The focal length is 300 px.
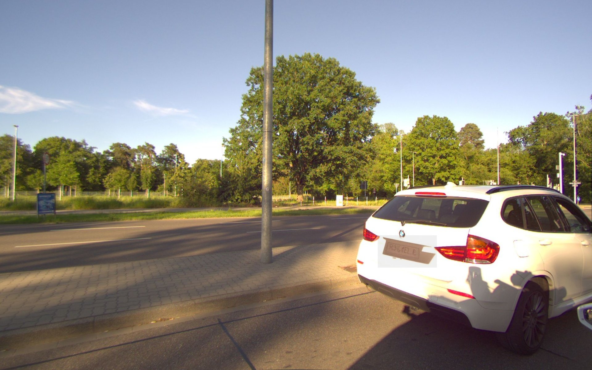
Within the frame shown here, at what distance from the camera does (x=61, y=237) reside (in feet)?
27.3

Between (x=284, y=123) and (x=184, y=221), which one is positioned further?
(x=284, y=123)

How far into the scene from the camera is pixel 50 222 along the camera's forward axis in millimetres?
12305

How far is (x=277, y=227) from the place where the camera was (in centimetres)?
1097

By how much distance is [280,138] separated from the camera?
36016 mm

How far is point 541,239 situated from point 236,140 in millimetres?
38116

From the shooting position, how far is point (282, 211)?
19061 mm

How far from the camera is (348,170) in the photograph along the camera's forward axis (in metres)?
45.1

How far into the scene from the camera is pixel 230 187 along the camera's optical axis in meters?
26.7

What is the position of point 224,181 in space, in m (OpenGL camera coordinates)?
(-6.51, 0.46, -26.71)

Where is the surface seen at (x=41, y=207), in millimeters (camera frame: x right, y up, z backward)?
(-11295, -836, -13345)

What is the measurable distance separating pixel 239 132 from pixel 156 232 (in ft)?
112

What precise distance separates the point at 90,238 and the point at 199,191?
694 inches

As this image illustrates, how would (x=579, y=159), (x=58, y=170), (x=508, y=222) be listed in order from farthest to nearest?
1. (x=579, y=159)
2. (x=58, y=170)
3. (x=508, y=222)

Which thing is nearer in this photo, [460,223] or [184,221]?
[460,223]

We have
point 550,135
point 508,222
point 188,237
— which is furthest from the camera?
point 550,135

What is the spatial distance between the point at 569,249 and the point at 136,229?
35.6 ft

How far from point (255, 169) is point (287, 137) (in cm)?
1368

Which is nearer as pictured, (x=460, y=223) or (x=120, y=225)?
(x=460, y=223)

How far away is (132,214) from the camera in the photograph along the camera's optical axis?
15.4 meters

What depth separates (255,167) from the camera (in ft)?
95.5

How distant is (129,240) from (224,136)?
37.6 metres

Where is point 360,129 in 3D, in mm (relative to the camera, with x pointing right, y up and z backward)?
(8148, 7289, -39465)
